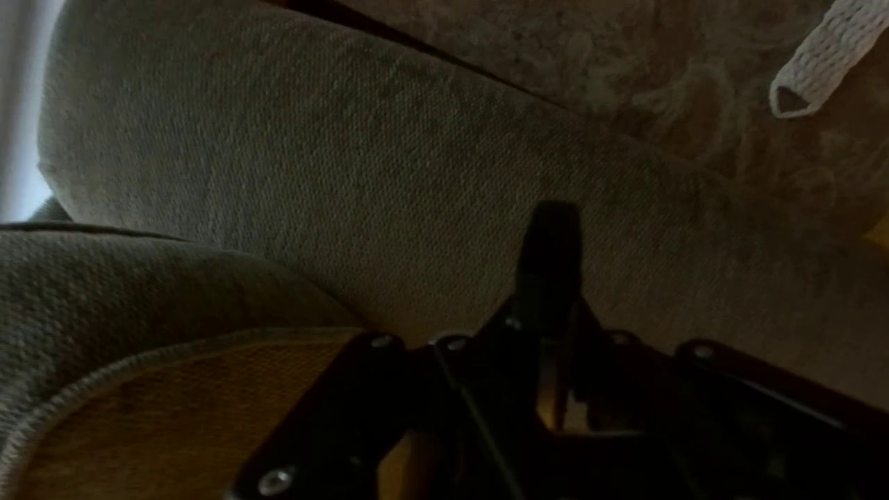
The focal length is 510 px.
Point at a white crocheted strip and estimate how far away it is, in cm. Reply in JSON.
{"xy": [841, 39], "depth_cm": 39.2}
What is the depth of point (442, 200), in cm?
29.0
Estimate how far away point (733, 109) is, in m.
0.411
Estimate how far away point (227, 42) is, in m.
0.293
